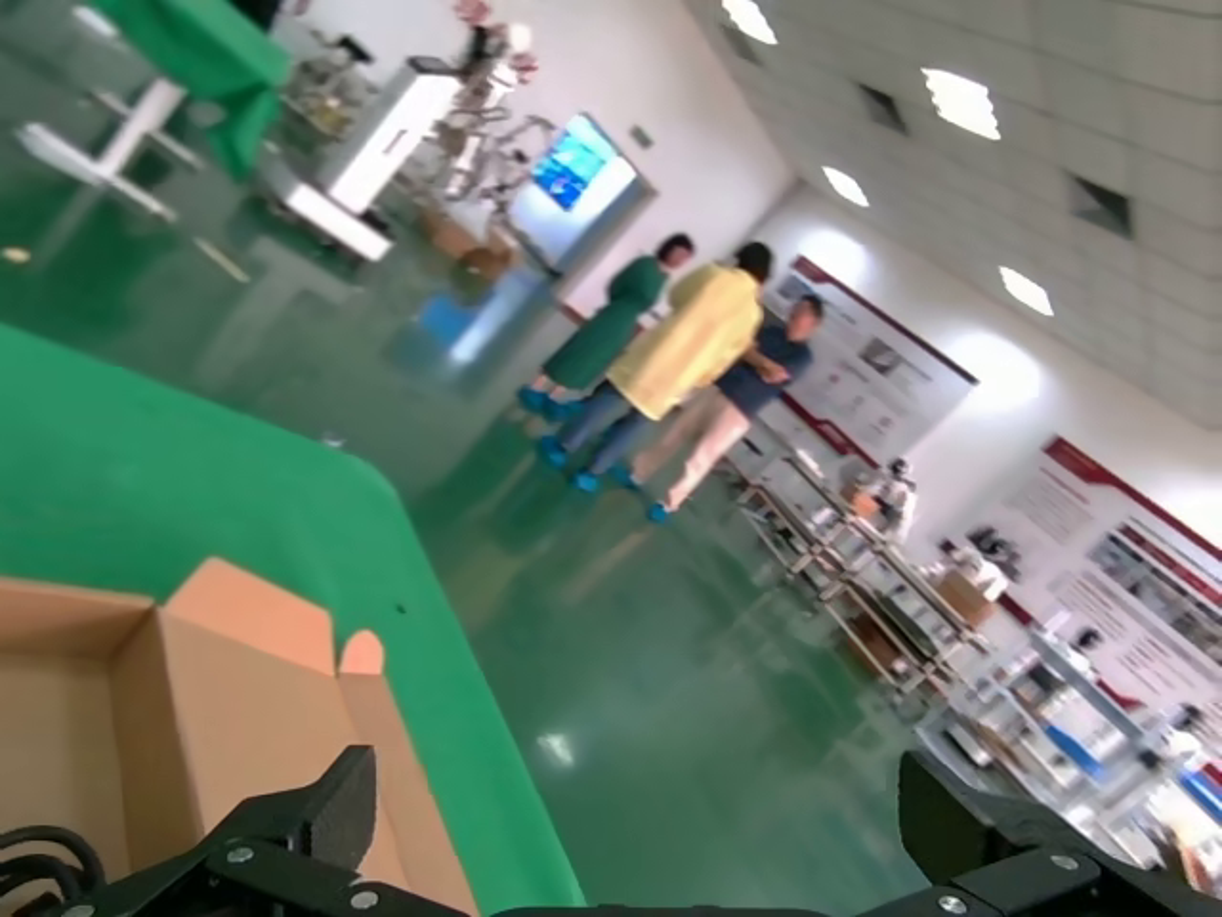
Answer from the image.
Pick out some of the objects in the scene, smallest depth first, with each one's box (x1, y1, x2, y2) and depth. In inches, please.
- open cardboard box: [0, 560, 475, 913], 16.7 in
- green covered table: [0, 325, 582, 915], 22.8 in
- green covered table: [19, 0, 290, 220], 91.2 in
- white machine cabinet: [263, 57, 464, 262], 138.6 in
- open cardboard box: [936, 571, 997, 629], 164.6 in
- small brown box: [846, 615, 903, 676], 175.6 in
- white wall poster: [980, 439, 1222, 745], 177.1 in
- small brown box: [840, 485, 878, 520], 188.2 in
- white wall poster: [766, 258, 978, 466], 221.8 in
- open cardboard box: [420, 206, 517, 283], 223.4 in
- blue display screen: [533, 115, 619, 212], 231.7 in

